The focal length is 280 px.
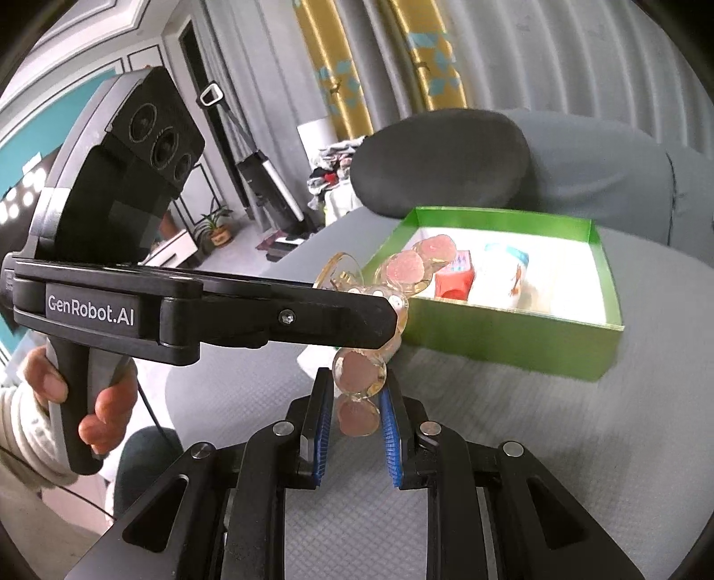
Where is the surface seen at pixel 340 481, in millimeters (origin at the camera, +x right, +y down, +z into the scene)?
(-10, 128, 171)

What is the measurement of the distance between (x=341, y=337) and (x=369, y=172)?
47.6 centimetres

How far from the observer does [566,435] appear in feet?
0.455

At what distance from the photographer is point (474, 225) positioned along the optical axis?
317 millimetres

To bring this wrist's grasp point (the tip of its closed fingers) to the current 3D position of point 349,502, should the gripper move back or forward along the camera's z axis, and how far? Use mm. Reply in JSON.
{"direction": "forward", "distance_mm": 27}

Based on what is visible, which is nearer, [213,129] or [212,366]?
[212,366]

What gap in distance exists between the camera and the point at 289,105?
3.518 feet

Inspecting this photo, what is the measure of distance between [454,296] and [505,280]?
0.205ft

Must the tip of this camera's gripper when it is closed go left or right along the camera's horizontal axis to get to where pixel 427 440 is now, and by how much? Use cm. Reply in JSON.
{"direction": "right", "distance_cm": 1.9}

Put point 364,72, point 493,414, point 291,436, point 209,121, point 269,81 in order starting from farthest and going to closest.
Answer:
point 209,121 → point 269,81 → point 364,72 → point 493,414 → point 291,436

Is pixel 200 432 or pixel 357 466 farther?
pixel 200 432

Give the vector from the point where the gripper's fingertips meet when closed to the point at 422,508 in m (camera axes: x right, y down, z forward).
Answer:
(0.043, 0.096, 0.010)

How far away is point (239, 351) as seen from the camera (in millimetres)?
322

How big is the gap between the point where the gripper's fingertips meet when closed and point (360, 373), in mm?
31

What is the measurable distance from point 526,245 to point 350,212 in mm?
385

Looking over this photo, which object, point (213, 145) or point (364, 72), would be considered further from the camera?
point (213, 145)

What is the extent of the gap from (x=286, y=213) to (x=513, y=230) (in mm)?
1143

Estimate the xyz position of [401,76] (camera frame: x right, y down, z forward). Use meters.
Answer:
(0.157, -0.776, 0.687)

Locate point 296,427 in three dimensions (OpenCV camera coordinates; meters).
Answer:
(-0.018, 0.037, 0.076)

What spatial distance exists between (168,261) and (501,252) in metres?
1.924

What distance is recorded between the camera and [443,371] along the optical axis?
22.3cm

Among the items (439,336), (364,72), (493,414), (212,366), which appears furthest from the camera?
(364,72)

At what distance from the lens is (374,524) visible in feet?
0.455

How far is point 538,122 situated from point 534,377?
48.0 cm

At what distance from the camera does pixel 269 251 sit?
54.49 inches

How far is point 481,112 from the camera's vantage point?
0.392 meters

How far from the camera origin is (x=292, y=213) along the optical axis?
1265mm
